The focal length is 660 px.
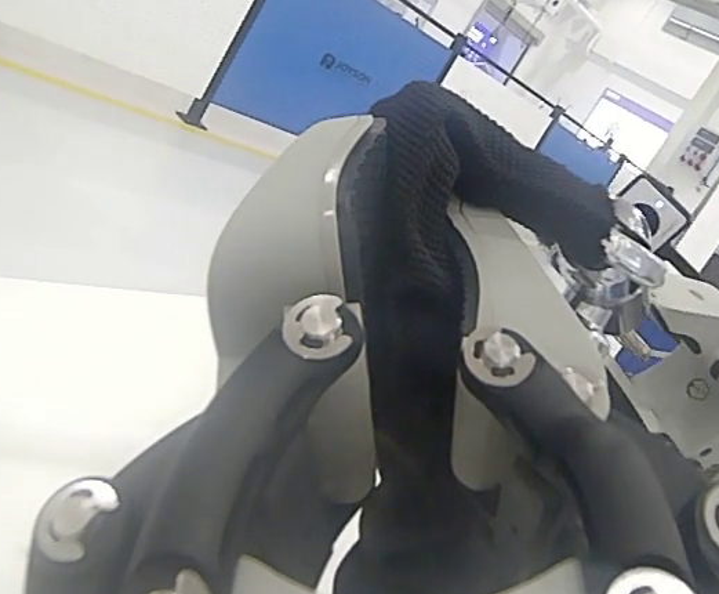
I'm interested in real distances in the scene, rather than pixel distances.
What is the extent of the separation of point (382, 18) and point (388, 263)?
12.576 feet

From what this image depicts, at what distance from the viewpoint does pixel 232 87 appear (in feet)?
11.325

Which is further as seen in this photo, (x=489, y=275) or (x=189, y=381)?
(x=189, y=381)

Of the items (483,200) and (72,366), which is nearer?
(483,200)

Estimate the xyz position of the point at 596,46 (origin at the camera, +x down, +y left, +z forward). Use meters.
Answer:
(-2.514, -2.405, 6.236)

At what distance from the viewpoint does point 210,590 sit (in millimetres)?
69

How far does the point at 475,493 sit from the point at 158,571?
0.052 m

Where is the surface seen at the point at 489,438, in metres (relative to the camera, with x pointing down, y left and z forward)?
(0.020, -0.019, 0.097)

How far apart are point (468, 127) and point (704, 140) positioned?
5640 mm

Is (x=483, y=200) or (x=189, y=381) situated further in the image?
(x=189, y=381)

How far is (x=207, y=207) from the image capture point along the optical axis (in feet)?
8.786

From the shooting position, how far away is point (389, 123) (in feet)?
0.382

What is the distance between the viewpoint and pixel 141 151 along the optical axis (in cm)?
281.5

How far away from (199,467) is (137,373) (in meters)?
0.519

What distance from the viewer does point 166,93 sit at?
348.5 centimetres

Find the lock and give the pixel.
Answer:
[634,264]

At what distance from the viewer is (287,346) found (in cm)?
9.4

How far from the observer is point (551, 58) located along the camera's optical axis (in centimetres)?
629.0
